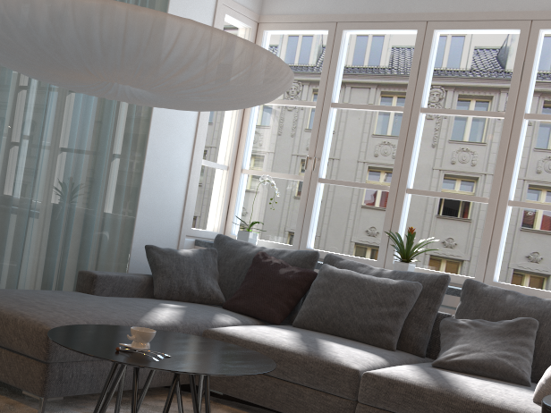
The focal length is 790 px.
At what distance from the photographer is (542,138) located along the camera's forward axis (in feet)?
193

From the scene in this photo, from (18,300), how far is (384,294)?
75.6 inches

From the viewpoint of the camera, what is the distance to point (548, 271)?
57.1 metres

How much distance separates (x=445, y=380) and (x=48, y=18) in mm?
2208

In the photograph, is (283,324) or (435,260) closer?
(283,324)

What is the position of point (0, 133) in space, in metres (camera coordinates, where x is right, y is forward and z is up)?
(-1.49, 4.37, 0.39)

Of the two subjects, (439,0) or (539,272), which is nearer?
(439,0)

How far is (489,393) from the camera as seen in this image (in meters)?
3.34

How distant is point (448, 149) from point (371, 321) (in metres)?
60.4

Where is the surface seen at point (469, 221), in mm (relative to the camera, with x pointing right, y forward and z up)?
(14985, 61245, -1168)

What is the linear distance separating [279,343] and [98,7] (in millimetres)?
1868

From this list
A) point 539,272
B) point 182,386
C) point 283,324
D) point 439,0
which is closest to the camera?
point 182,386

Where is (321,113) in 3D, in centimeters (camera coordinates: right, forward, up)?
(33, 568, 65)

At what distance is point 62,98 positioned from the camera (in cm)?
468

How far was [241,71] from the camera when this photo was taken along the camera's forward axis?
3.09 m

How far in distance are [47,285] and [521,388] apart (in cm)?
278

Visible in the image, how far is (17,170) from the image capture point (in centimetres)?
448

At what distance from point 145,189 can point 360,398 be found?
7.81 feet

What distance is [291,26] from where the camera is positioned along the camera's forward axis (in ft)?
19.4

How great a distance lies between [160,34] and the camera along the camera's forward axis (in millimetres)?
2839

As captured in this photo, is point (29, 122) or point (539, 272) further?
point (539, 272)

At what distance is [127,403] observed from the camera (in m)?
3.82

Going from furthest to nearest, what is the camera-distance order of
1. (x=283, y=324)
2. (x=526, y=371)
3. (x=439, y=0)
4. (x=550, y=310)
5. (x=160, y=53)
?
(x=439, y=0) → (x=283, y=324) → (x=550, y=310) → (x=526, y=371) → (x=160, y=53)
